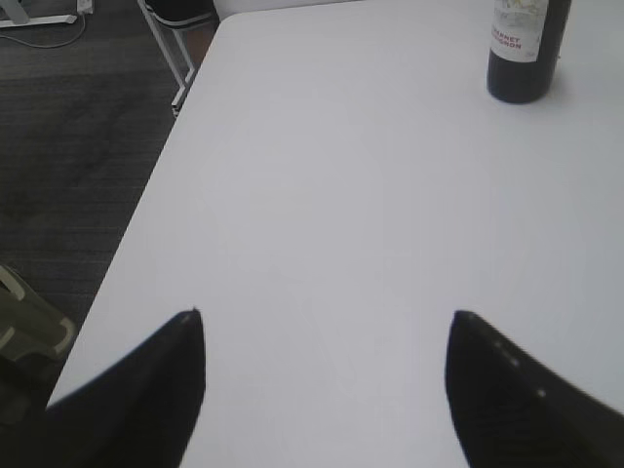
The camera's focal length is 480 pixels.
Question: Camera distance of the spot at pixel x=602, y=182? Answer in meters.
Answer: 0.349m

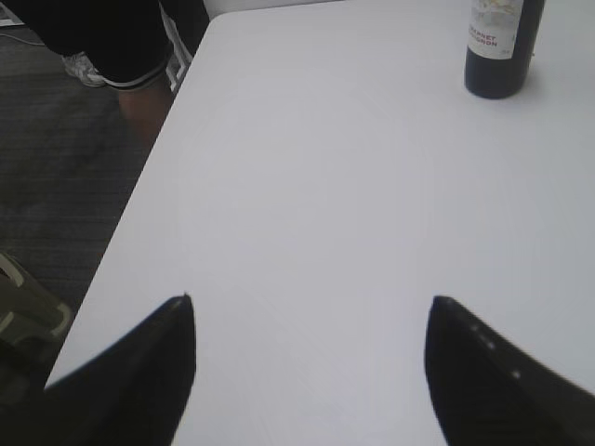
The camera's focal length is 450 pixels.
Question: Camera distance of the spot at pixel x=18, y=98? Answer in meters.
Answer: 1.700m

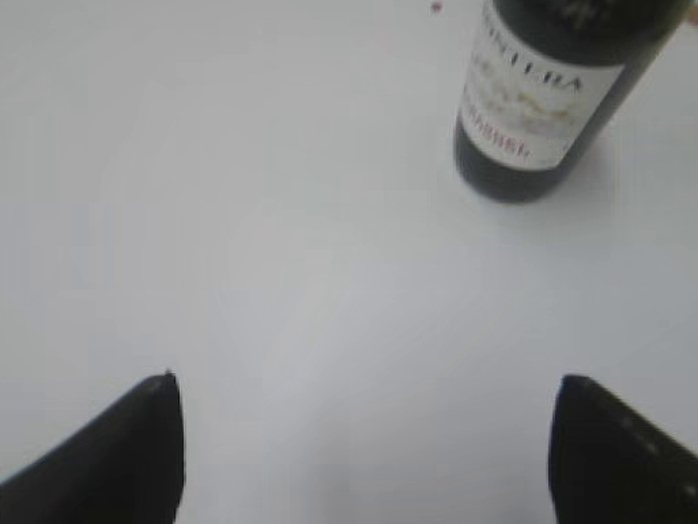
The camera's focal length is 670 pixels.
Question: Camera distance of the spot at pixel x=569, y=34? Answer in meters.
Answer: 0.195m

